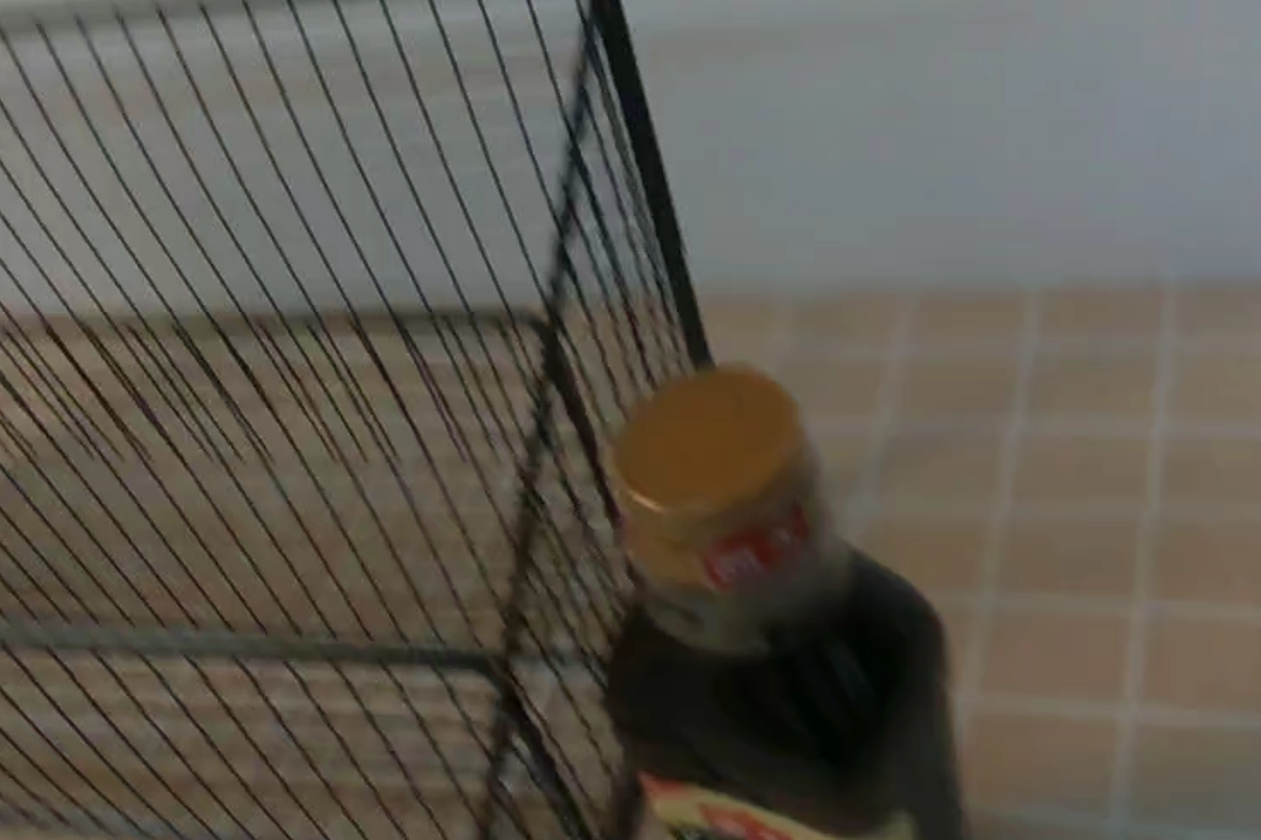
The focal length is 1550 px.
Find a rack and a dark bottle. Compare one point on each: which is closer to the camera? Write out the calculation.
Rack: at (88, 336), depth ≈ 71.3 cm
Dark bottle: at (780, 714), depth ≈ 28.1 cm
Comparison: 28.1 < 71.3
Closer to the camera: dark bottle
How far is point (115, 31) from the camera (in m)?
0.606
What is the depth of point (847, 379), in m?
0.581
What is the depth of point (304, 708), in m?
0.550
